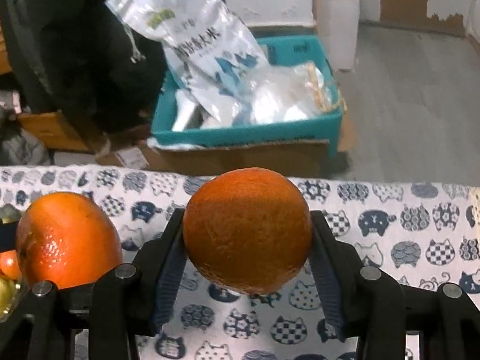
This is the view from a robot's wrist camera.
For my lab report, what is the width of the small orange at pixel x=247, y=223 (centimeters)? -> About 5 cm
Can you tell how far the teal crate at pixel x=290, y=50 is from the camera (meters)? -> About 0.66 m
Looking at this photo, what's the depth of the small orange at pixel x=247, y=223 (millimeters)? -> About 88 mm
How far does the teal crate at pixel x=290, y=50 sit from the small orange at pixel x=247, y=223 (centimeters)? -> About 63 cm
